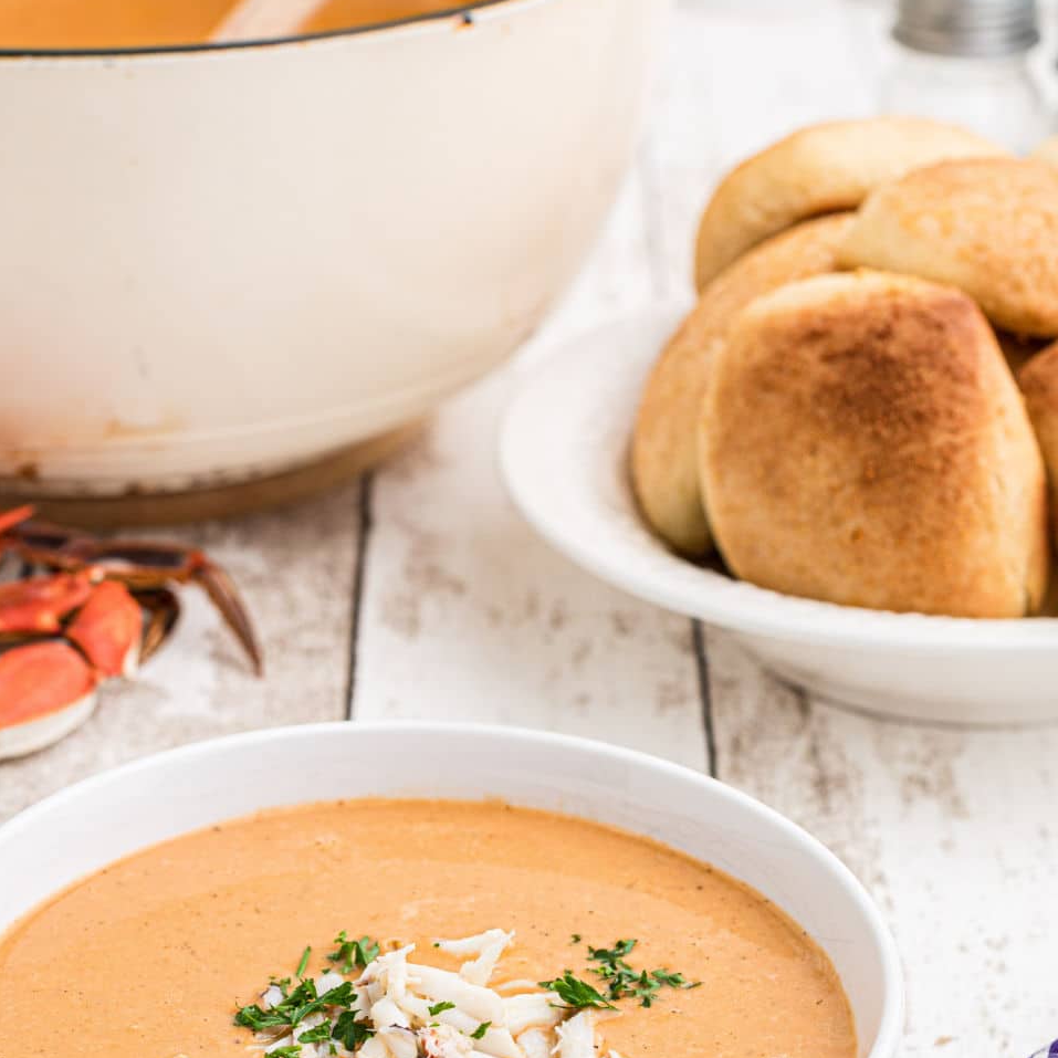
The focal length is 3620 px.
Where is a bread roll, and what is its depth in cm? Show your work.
Position in the image: (691, 376)
Edges: (642, 511), (818, 217)
Span in pixels = √((818 − 642)² + (511 − 217)²) = 343 px
Actual span ≈ 7.1 cm
Depth = focal length × actual span / span in pixels = 3620 × 7.1 / 343 = 74.9 cm
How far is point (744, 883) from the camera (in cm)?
60.2
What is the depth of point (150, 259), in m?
0.752
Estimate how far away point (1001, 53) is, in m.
0.960
